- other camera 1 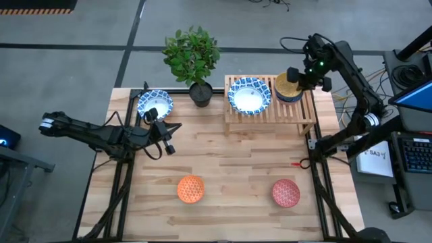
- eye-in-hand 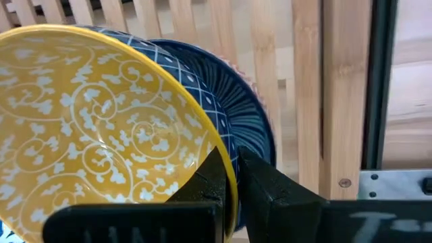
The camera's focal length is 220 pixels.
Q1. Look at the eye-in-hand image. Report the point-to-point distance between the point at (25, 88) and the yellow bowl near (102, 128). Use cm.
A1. 4.1 cm.

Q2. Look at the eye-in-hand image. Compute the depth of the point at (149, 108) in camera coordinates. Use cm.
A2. 12.2 cm.

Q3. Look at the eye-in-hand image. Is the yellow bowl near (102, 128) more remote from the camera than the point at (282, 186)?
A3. Yes.

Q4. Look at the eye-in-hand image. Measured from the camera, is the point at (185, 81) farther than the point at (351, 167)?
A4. No.

